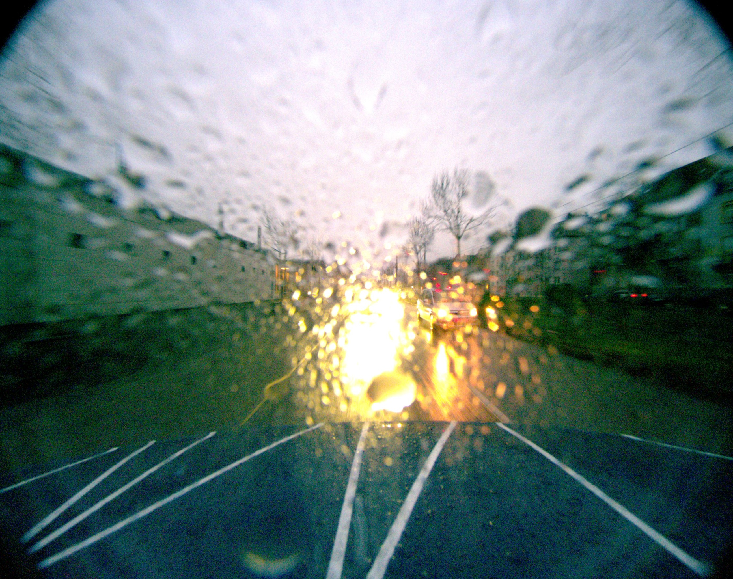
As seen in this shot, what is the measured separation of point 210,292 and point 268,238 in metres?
7.49

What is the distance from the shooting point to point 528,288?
6143 cm

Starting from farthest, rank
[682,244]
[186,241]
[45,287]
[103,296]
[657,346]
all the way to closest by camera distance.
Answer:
1. [682,244]
2. [186,241]
3. [103,296]
4. [45,287]
5. [657,346]

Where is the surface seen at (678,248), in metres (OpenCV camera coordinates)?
(38.02, -5.41, 31.54)

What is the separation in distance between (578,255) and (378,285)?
52.9 metres

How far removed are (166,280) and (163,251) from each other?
1.72 metres

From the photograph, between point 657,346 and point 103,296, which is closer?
point 657,346

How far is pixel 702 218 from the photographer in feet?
95.9

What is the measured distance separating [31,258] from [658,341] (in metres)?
20.4

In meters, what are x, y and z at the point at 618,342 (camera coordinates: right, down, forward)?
(6.38, 1.27, 6.56)

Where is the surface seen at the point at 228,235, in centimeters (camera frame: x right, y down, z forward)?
(-1275, -523, 2352)

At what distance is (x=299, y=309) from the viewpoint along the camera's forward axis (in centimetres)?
2094

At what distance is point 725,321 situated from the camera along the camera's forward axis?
11.6 m

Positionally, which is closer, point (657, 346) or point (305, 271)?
point (657, 346)

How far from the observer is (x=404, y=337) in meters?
8.93

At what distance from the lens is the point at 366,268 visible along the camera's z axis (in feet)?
47.8

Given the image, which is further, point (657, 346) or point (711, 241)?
point (711, 241)

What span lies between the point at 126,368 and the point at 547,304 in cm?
2740

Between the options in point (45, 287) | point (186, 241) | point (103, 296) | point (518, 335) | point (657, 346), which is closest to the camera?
point (657, 346)

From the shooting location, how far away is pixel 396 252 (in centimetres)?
2896

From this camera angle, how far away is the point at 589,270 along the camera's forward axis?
49671 millimetres

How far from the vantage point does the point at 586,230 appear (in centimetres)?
4953

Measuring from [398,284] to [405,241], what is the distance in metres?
25.4
